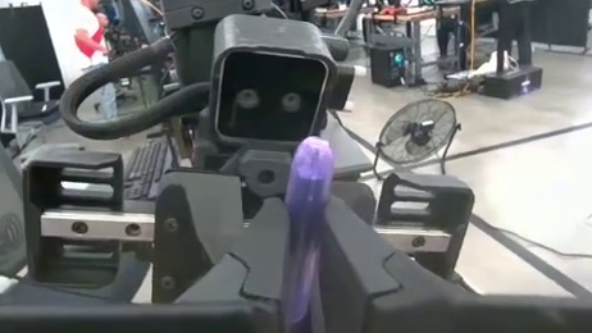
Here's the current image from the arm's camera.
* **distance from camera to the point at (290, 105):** 0.18 metres
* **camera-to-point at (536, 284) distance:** 1.99 metres
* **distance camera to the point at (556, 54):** 5.92 metres
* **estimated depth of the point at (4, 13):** 4.21 metres
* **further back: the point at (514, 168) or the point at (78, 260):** The point at (514, 168)
